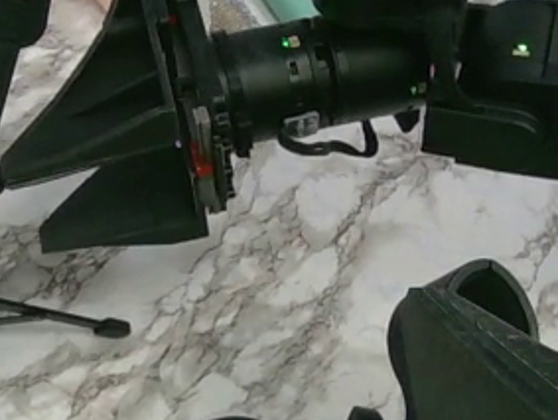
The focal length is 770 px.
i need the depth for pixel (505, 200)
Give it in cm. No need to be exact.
71 centimetres
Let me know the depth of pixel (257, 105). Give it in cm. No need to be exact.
36 centimetres
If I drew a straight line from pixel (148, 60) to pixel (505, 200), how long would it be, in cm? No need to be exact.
45 centimetres
